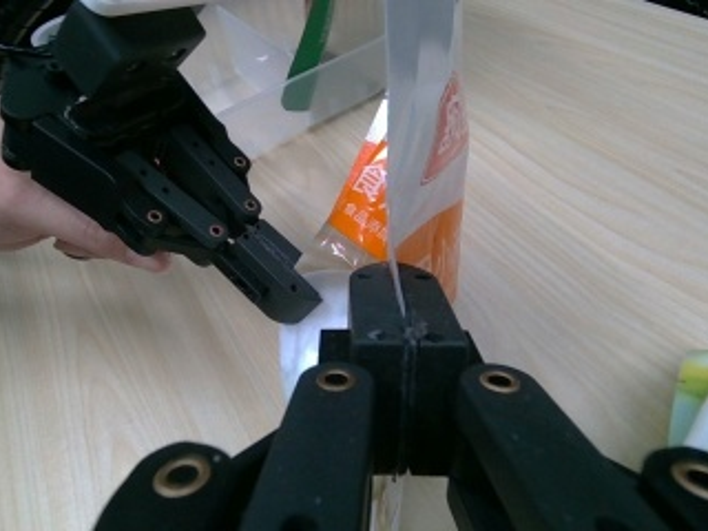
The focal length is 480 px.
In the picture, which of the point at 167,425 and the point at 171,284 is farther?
the point at 171,284

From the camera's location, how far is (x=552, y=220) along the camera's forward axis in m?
0.289

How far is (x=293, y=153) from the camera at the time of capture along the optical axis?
1.189 feet

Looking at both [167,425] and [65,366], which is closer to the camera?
[167,425]

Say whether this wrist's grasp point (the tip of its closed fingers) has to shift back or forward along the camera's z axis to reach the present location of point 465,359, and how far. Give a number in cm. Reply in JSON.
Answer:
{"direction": "back", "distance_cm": 3.6}

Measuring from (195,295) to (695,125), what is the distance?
0.345 meters

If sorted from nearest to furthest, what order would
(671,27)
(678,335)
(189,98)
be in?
1. (189,98)
2. (678,335)
3. (671,27)

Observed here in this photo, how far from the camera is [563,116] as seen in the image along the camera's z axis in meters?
0.351

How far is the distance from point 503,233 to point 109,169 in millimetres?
212

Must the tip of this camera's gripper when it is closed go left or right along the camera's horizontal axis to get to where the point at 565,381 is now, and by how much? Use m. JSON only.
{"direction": "right", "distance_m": 0.092}

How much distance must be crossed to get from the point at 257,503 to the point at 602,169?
12.72 inches

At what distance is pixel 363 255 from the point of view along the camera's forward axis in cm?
16.7

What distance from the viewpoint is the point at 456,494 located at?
0.074 m

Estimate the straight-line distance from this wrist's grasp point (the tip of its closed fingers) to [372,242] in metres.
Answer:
0.053

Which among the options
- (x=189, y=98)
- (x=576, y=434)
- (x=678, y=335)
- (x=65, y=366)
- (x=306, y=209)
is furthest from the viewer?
(x=306, y=209)

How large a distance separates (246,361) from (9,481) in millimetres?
126

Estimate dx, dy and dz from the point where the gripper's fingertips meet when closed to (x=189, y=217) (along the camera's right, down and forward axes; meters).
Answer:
(-0.068, -0.024, 0.067)

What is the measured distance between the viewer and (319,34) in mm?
320

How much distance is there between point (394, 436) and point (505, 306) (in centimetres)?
19.0

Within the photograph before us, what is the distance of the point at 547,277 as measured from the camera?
0.263 meters

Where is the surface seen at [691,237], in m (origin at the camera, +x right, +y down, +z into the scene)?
(0.185, -0.015, 0.268)

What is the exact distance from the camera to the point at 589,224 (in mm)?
283

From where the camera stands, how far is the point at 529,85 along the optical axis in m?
0.380

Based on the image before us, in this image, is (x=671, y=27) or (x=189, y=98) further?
(x=671, y=27)

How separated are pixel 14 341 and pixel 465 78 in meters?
0.376

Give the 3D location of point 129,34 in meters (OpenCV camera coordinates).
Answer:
(-0.074, -0.077, 0.156)

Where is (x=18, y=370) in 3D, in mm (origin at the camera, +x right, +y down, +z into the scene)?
(-192, 60, 268)
